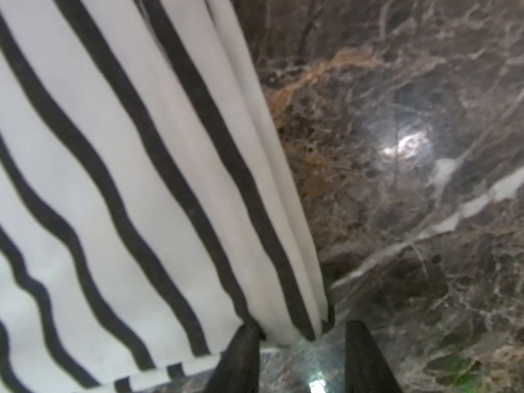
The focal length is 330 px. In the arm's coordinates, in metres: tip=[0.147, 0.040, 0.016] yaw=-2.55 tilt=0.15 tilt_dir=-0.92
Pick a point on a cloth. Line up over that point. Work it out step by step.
Cloth: at (291, 320)
Where the gripper would land: (299, 316)
Gap right in the image ≈ -0.003 m
Gap up in the image ≈ -0.002 m
Image right, in the arm's axes = (cos(yaw), sin(yaw)) = (cos(-2.55), sin(-2.55)) = (-0.830, -0.558)
Image up, in the arm's axes = (-sin(yaw), cos(yaw)) = (0.558, -0.830)
Move = gap right * image right + gap up * image up = -0.003 * (-0.830, -0.558) + (-0.002) * (0.558, -0.830) = (0.001, 0.003) m
New position = tip + move = (0.147, 0.040) + (0.001, 0.003) = (0.148, 0.043) m
Distance to move = sqrt(0.001^2 + 0.003^2) = 0.003 m
Lined up to begin with (within 0.02 m)? 0.003 < 0.02, so yes
